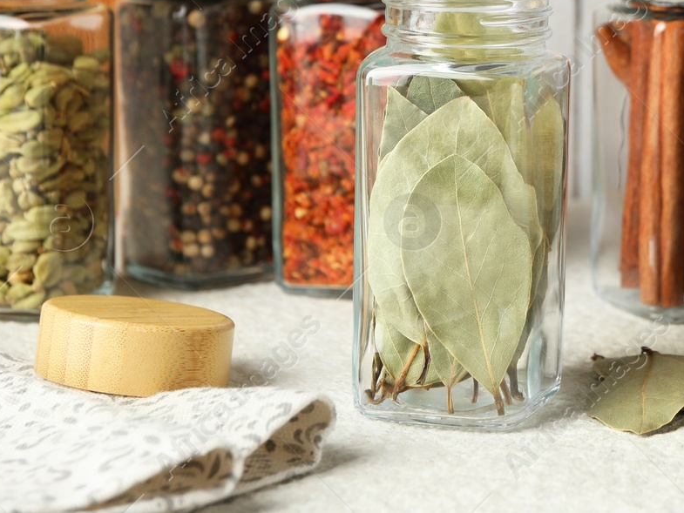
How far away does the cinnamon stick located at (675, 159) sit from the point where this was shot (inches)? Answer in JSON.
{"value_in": 19.1}
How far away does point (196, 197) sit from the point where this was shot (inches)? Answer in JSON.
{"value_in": 20.0}
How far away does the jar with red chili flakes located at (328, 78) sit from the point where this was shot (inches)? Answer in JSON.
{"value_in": 19.6}
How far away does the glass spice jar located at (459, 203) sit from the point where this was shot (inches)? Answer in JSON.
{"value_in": 16.5}
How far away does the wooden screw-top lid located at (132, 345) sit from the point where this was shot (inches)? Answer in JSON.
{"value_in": 16.9}
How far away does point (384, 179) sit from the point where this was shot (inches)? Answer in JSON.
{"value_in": 16.7}
